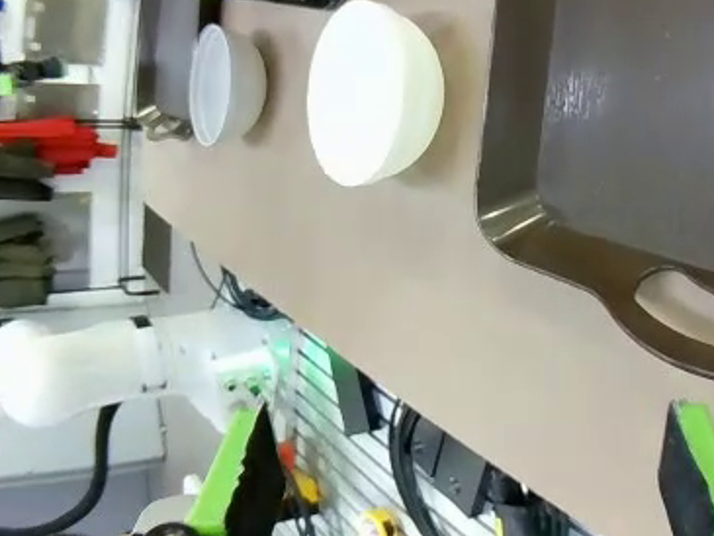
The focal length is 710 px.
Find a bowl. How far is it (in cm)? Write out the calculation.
Pixel: (378, 83)
Endpoints: (375, 2), (375, 180)
Size in pixels = 180 − 2 = 178 px
Physical size ≈ 10.4 cm
Depth = focal length × physical size ÷ size in pixels = 710 × 10.4 ÷ 178 = 41.5 cm
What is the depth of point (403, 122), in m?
0.385
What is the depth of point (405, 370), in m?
0.475
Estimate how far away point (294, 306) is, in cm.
61.0
